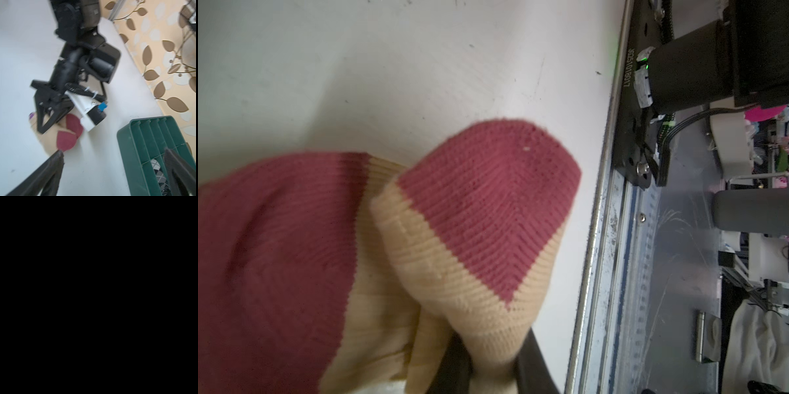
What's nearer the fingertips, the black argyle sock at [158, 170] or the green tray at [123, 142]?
The green tray.
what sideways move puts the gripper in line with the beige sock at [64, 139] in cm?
Left: 10.7 centimeters.
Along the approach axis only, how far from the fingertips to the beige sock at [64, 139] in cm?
Approximately 11.7 centimeters.
